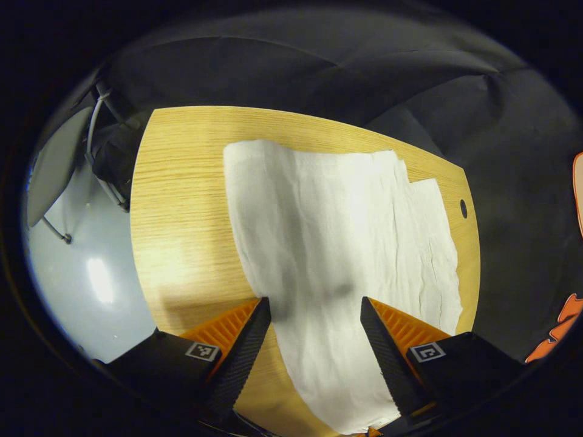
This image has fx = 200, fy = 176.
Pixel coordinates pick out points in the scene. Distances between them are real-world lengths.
Calculate the distance from point (240, 324) to point (168, 274). No need to be exact. Tell me briefly.
Answer: Close to 3 inches.
I want to know how far point (168, 274) is from the camera. No need to be exact. Tell me briefly.
Answer: Around 6 inches.
what is distance of point (170, 273) to the camera
No need to be exact. Tell me briefly.
Answer: 6 inches, roughly.
Depth estimate for point (240, 324), please. No need to be exact. Tell me briefly.
Answer: Around 4 inches.
What's the z-distance of point (384, 188) from the camera? No need to be exact. Tell me briefly.
Answer: It's about 9 inches away.
please estimate depth for point (368, 362)
No need to be exact. Tell me briefly.
Answer: Depth: 7 inches.
